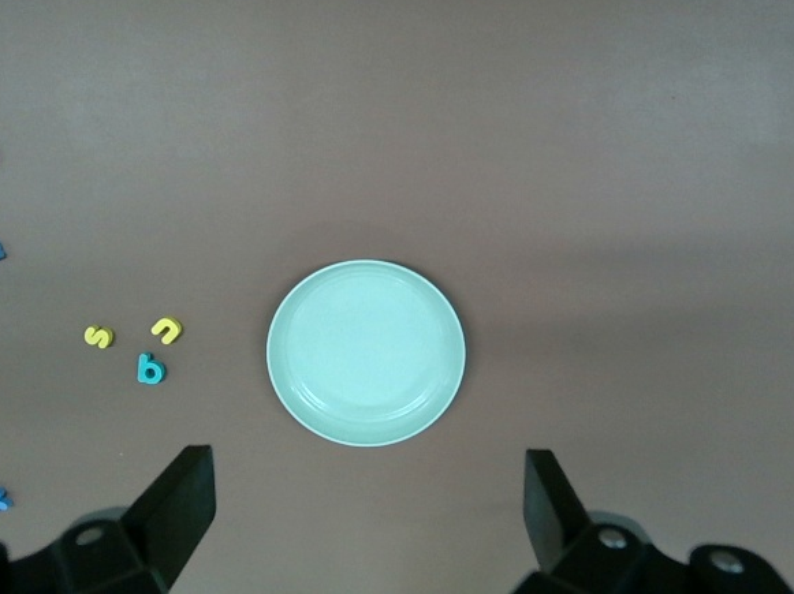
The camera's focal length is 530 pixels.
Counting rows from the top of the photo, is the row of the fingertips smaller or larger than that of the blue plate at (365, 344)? larger
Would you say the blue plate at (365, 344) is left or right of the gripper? left
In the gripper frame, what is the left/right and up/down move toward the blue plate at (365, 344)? left: 3.1 centimeters, then down: 6.4 centimeters
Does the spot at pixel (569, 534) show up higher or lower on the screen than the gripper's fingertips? lower
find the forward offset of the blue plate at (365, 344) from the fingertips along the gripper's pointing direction 38.1 centimeters
